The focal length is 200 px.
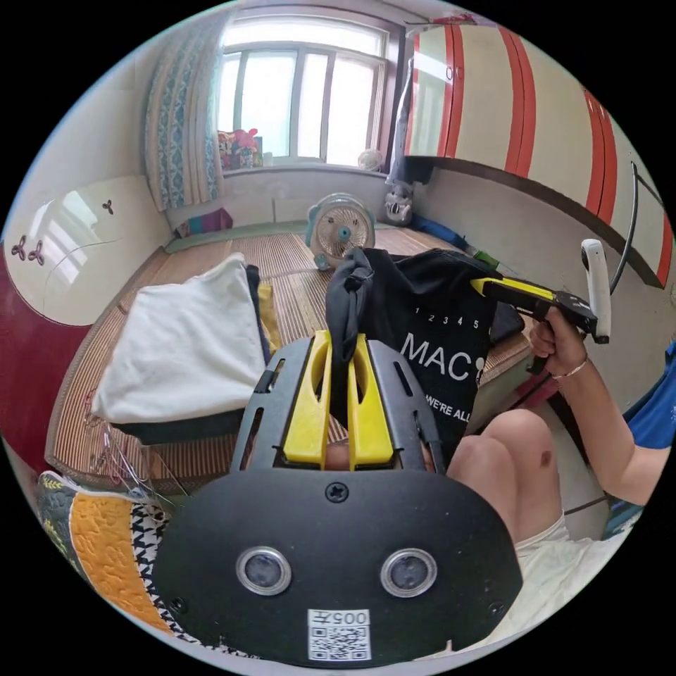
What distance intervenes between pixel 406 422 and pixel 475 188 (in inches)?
78.58

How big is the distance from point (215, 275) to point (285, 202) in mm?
1463

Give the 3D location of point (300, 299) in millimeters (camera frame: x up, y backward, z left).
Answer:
(151, -663, 139)

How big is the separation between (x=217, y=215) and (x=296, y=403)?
1846mm

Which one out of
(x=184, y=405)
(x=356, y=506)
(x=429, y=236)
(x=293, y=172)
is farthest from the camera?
(x=429, y=236)

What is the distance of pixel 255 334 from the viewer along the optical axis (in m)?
0.30

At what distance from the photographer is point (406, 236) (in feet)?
4.53

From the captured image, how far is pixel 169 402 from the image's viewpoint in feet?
0.61

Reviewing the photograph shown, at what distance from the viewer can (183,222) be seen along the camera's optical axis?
1.12 meters

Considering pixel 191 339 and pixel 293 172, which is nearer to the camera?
pixel 191 339

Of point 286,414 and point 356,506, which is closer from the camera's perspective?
point 356,506

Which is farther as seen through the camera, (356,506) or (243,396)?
(243,396)

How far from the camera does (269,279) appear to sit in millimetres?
753

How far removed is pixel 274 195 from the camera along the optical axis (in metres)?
1.31

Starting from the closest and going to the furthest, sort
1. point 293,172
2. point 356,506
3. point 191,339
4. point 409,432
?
point 356,506
point 409,432
point 191,339
point 293,172

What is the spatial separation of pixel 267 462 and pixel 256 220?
183.9cm

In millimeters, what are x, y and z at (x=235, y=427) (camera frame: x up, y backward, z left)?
(-119, -242, 149)

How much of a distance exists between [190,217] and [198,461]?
5.803 ft

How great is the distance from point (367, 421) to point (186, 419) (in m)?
0.26

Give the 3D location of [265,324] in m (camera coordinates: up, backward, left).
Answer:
(0.039, -0.399, 0.159)

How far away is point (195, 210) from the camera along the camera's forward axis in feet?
3.65

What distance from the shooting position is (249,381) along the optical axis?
9.69 inches

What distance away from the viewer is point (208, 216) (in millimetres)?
1193
